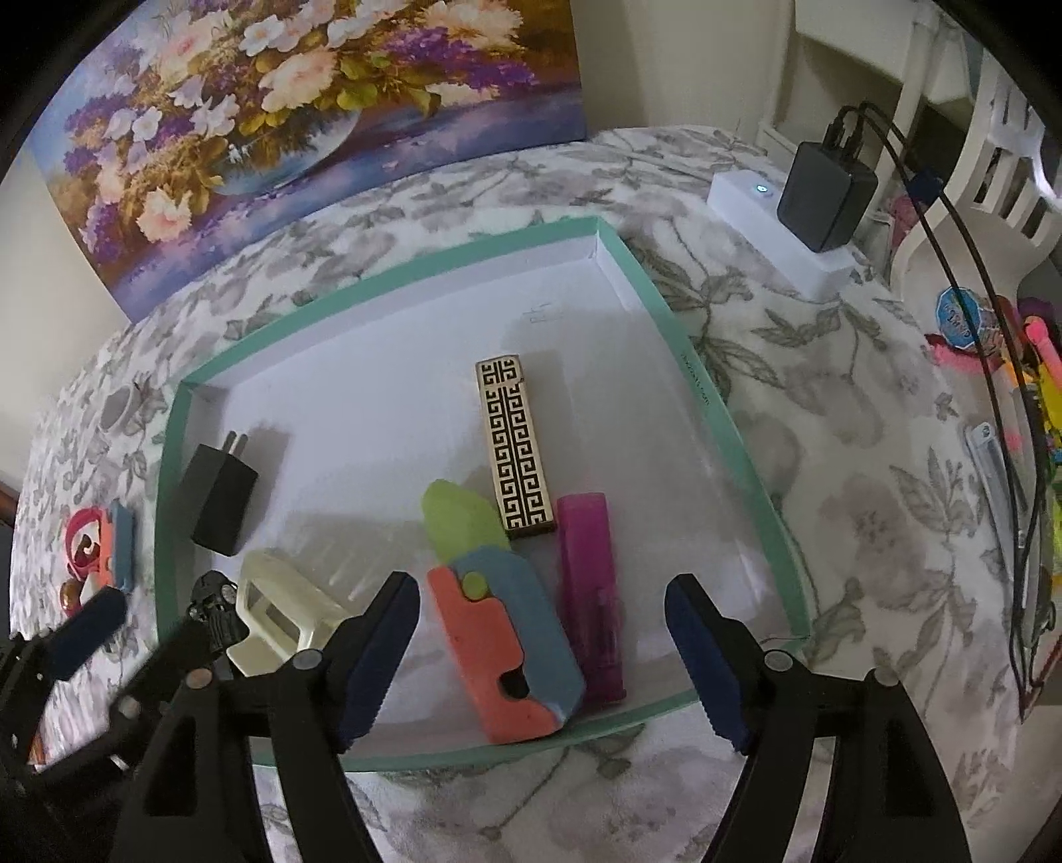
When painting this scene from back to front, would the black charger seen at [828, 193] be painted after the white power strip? yes
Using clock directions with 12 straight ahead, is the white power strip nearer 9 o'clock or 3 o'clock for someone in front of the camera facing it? 9 o'clock
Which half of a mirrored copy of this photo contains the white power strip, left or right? left
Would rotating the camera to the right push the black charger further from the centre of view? no
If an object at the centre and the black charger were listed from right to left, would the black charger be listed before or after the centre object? before
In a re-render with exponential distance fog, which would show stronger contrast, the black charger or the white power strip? the black charger
